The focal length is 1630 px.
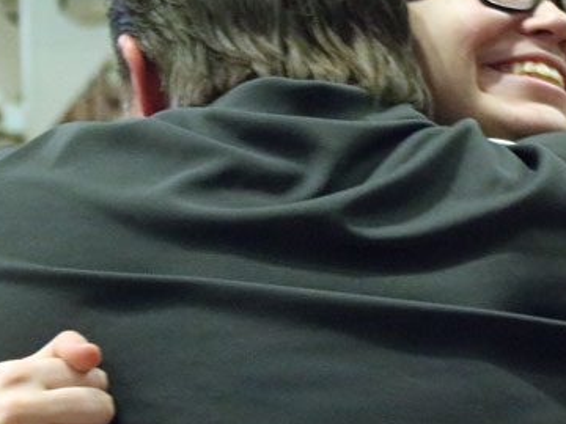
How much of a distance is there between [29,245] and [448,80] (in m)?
0.53

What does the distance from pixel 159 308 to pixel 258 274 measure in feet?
0.21

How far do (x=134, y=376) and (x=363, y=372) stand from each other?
0.47 ft

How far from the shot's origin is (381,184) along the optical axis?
103 centimetres

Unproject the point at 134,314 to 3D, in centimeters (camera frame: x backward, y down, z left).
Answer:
(-103, 6, 9)

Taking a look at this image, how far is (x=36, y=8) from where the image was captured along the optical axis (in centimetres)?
1459

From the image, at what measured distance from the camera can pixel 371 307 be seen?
1.00 metres

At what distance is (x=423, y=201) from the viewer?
1043 millimetres

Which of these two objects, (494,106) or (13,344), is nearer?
(13,344)

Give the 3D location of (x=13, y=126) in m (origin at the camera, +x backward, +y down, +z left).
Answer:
(-14.58, -0.75, 2.35)

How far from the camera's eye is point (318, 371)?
1.00 m

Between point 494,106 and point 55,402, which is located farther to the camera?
point 494,106

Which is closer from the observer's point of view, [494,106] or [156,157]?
[156,157]

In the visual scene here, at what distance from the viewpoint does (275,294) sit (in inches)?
39.7

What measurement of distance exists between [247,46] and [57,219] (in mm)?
197

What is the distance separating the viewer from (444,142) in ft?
3.48

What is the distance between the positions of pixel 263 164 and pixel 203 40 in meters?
0.15

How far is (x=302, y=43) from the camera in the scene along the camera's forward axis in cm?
115

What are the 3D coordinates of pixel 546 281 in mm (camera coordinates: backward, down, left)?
(-1027, 45, -167)

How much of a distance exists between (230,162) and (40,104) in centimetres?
1383

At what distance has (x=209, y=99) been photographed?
1163 millimetres
